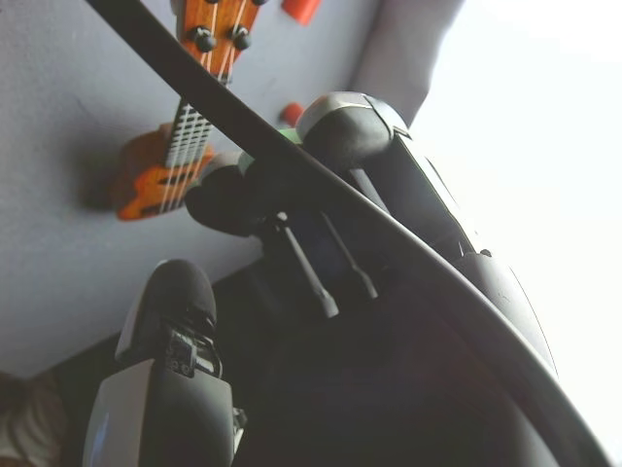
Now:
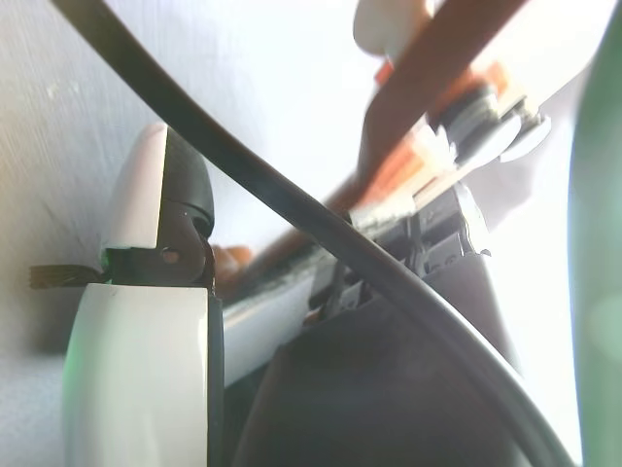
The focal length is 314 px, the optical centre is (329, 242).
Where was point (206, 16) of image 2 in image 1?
out of view
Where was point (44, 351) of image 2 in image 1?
[89, 203]
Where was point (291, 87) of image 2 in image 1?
hidden
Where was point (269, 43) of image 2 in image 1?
out of view
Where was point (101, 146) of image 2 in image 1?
[102, 61]
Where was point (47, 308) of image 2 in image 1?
[87, 170]
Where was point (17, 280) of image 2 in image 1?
[69, 147]
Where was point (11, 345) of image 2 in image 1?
[70, 195]
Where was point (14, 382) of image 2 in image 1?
[74, 224]
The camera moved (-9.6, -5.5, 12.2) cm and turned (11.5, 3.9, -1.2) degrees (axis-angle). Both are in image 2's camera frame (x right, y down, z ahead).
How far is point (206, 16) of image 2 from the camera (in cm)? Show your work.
Match in image 1: out of view, so can't triangulate
Depth by eye ≈ 12.9 cm
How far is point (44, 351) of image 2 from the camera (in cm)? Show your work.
Match in image 1: (89, 203)
Lens distortion: small
Corrected for the turn = (89, 203) rotated by (-11.5, -3.9, 1.2) degrees = (55, 260)
Disparity in y = 260 − 351 = -91 px
Pixels from centre = 260 − 242 = 18 px
Depth = (focal length × move down − pixels from centre × move ahead) / disparity = (314 × (-5.5) − 18 × 12.2) / (-91) = (-1727 − 219.6) / (-91) = -1946.6 / (-91) = 21.4 cm
